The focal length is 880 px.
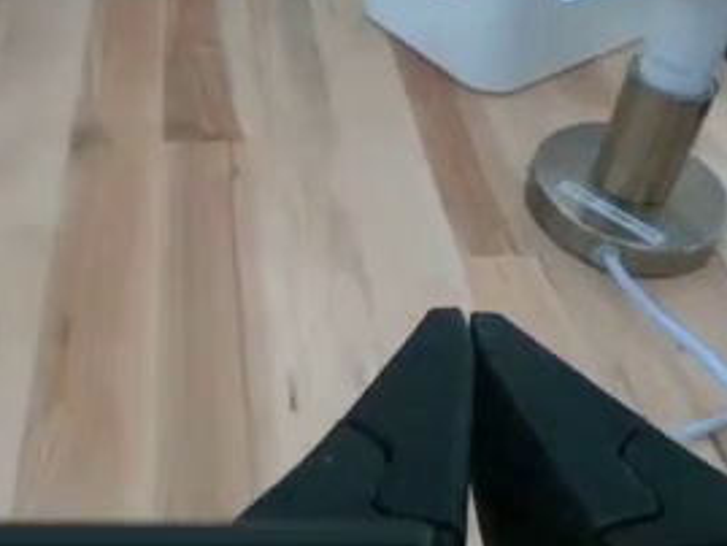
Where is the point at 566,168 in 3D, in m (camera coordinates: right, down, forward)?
(0.099, -0.051, 0.425)

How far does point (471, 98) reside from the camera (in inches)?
19.26

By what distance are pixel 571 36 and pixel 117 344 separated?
0.309 metres

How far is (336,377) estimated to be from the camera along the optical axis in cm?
34.2

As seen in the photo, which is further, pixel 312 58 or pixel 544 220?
pixel 312 58

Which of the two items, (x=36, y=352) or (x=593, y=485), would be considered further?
(x=36, y=352)

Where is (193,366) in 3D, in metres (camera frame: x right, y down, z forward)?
(-0.064, 0.034, 0.338)

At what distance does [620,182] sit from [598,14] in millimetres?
141

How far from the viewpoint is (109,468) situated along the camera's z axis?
0.304 m

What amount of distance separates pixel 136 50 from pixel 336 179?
151mm

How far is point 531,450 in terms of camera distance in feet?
0.237

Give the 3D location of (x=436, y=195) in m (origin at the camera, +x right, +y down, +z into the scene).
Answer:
(0.036, -0.038, 0.426)

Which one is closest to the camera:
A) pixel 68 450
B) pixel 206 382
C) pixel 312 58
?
pixel 68 450

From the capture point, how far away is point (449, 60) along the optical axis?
494 mm

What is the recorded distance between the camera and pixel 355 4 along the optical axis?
0.550 meters

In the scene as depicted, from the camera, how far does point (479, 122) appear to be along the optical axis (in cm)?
47.3

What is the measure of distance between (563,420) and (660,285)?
13.63 inches

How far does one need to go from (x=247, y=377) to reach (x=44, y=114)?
0.190 m

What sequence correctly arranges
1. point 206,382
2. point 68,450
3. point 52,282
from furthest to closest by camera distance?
point 52,282, point 206,382, point 68,450

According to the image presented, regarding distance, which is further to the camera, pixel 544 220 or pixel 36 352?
pixel 544 220

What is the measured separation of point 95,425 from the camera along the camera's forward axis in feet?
1.033

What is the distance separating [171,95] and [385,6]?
5.69 inches

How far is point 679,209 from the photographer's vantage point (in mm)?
413
